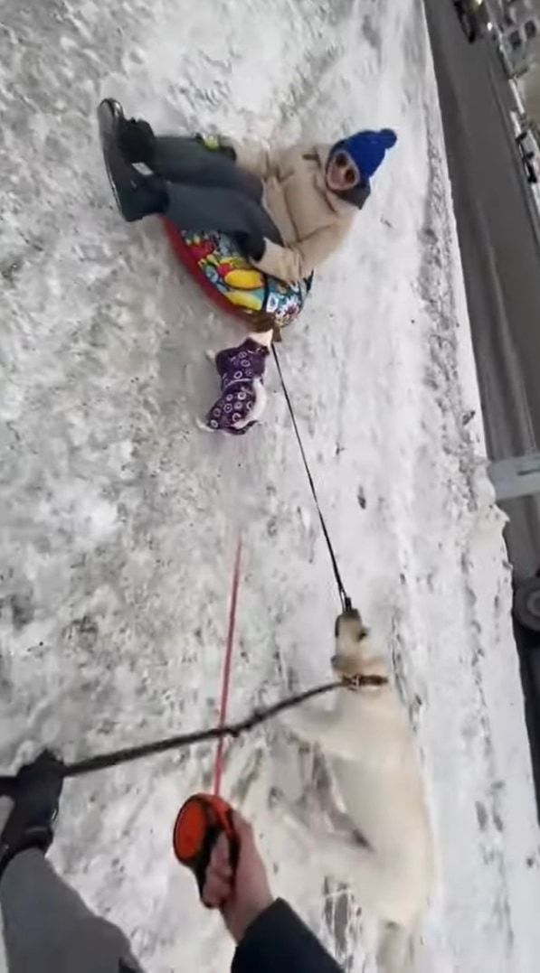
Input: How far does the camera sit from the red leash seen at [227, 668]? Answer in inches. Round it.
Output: Approx. 197 inches.
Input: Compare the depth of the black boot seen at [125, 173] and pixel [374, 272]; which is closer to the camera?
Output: The black boot seen at [125, 173].
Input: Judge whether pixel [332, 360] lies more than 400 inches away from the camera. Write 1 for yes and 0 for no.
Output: 0
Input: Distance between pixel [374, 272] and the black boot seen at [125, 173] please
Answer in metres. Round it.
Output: Approx. 1.99 metres.
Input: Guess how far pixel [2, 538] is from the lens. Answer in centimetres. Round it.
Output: Approx. 448 centimetres.
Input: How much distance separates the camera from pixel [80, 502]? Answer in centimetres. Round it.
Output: Approx. 472 centimetres.
